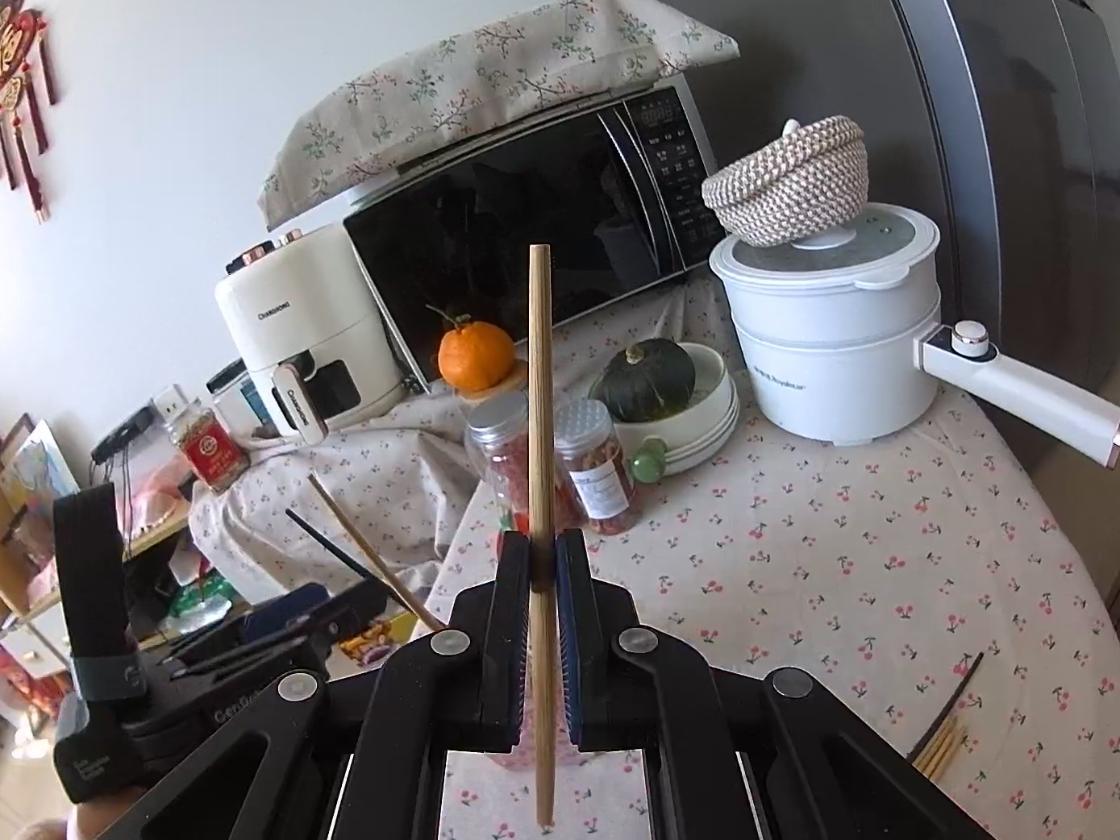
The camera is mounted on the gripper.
Can I get the width of the squash at x=476, y=355 (m)? Tell me briefly.
Around 0.081 meters, I'd say.
Is the long handle at x=543, y=759 nearer the camera than the squash at x=476, y=355, or is it the reverse? Answer in a sentence.
The long handle is the nearer one.
How far is the long handle at x=543, y=759 located from the microwave at x=602, y=180 (m)? Tell me briefly.
Close to 0.583 meters.
